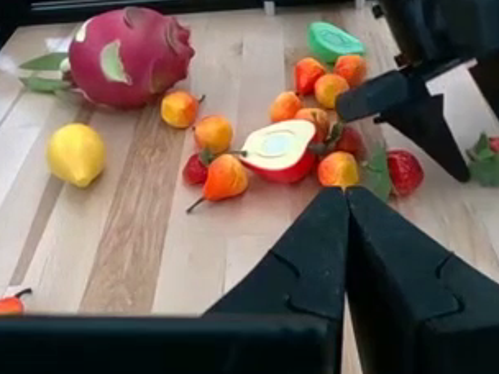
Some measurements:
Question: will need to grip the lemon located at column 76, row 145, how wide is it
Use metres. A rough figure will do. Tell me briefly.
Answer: Roughly 0.05 metres.

